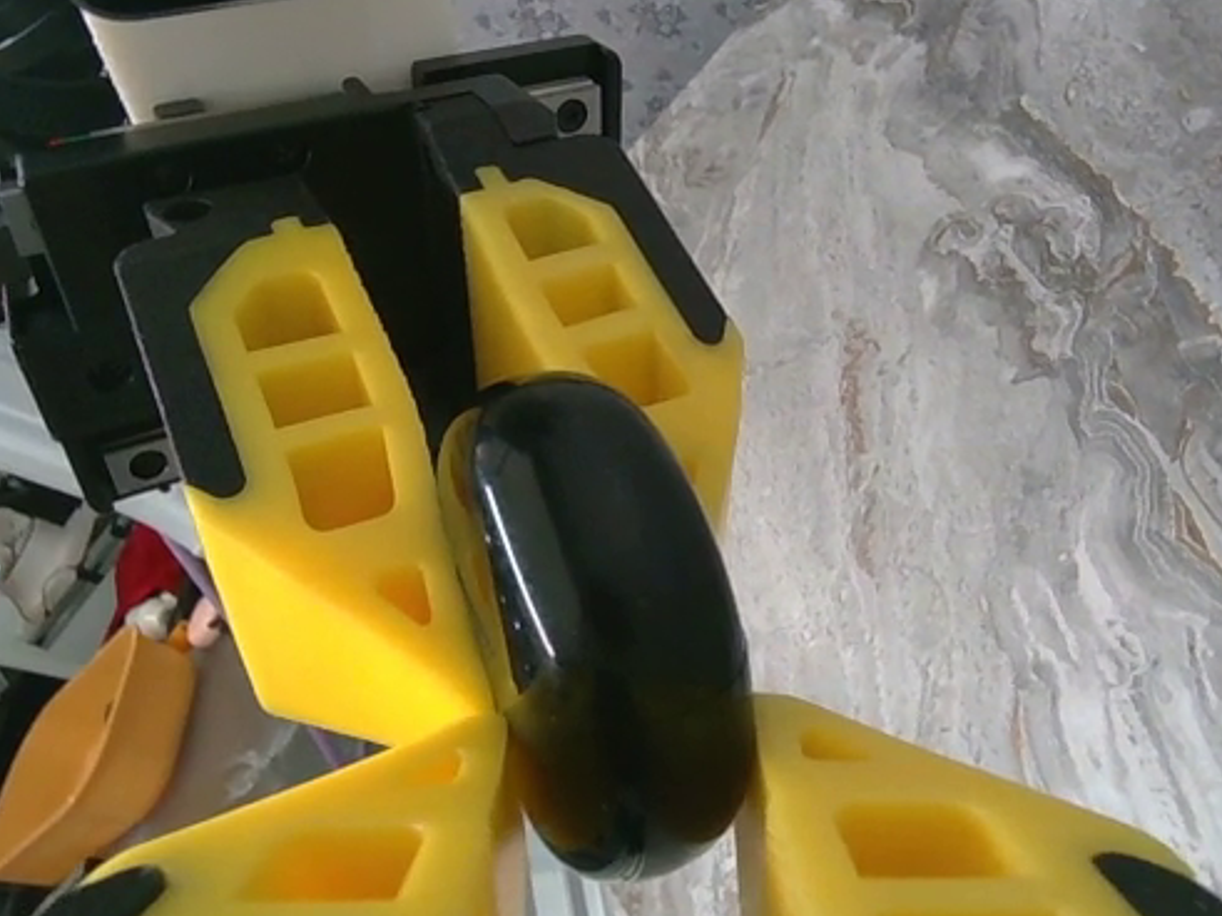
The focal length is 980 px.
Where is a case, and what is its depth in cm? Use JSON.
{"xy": [601, 611], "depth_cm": 7.7}
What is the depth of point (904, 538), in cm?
36.3
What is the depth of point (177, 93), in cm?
14.1
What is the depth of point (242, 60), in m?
0.141
